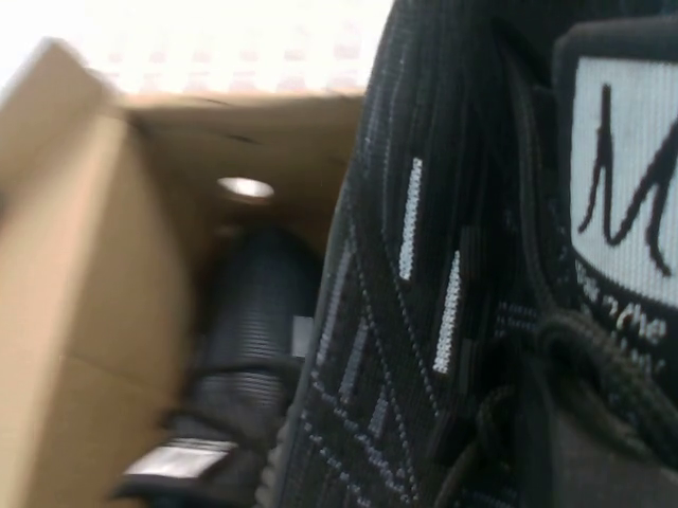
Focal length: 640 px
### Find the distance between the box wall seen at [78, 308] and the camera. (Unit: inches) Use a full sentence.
The range from the camera to the box wall seen at [78, 308] is 12.2 inches.

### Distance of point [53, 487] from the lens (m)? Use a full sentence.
Point [53, 487] sits 0.290 metres from the camera.

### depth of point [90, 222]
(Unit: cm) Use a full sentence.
Along the camera's viewing axis, point [90, 222] is 32.0 centimetres out.

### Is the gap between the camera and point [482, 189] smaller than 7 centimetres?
Nope.

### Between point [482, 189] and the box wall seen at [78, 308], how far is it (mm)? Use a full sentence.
The straight-line distance between the box wall seen at [78, 308] and point [482, 189] is 238 millimetres.

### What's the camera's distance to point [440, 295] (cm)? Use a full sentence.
Point [440, 295] has a depth from the camera of 12.7 centimetres.

